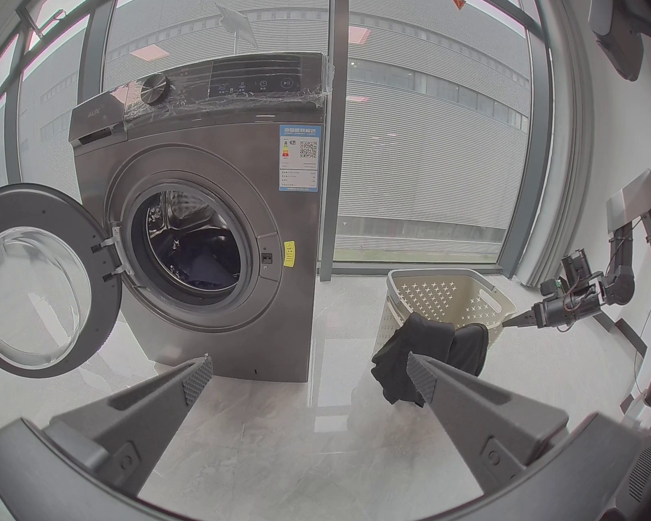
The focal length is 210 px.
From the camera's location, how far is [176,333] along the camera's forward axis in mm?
494

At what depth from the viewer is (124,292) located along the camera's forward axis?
16.45 inches

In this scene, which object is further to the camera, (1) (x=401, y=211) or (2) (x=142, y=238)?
(1) (x=401, y=211)

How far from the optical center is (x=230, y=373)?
1.910 feet

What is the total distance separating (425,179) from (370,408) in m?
1.17

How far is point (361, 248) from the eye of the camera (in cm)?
129.9

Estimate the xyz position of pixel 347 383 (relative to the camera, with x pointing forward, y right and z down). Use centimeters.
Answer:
(65.0, 7.9, 41.2)

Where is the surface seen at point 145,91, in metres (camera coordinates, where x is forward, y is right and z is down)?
(0.218, -0.308, -0.297)

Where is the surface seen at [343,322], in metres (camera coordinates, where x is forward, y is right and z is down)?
(0.917, 0.081, 0.275)

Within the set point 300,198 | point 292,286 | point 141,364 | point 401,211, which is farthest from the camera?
point 401,211

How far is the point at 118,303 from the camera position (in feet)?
1.22

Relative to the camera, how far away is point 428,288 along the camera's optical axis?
69.1 cm

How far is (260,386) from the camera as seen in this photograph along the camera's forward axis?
60.3cm

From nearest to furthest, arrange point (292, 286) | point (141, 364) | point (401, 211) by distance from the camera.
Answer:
1. point (292, 286)
2. point (141, 364)
3. point (401, 211)

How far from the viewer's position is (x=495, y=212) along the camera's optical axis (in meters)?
1.28

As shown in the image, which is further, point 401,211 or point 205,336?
point 401,211

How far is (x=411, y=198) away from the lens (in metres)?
1.17

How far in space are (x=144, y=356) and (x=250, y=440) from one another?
0.52 metres

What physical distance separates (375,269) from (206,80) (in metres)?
1.21

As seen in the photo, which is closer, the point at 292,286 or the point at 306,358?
the point at 292,286

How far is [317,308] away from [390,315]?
1.522 ft

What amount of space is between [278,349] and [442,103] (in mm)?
1412

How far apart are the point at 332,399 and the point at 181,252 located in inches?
28.39
